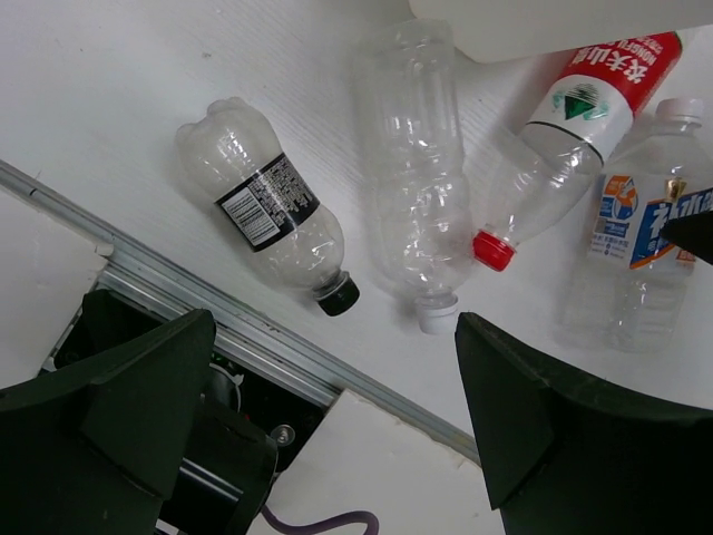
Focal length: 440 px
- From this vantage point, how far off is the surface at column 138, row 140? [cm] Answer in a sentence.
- Looking through the camera, the surface at column 138, row 140 is about 29.5 centimeters away.
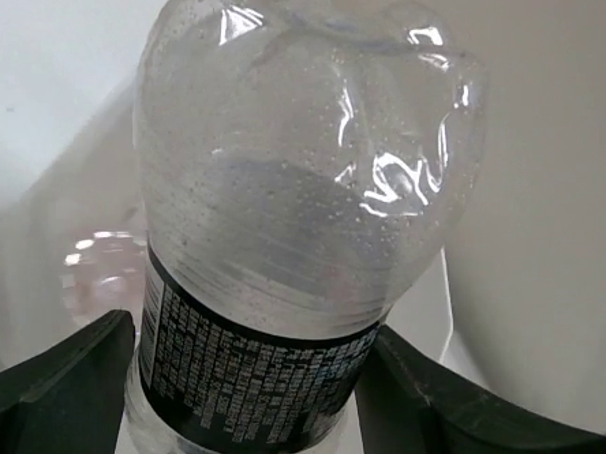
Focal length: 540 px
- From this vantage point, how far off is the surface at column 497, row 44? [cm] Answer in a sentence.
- Looking through the camera, the surface at column 497, row 44 is about 54.8 centimeters away.
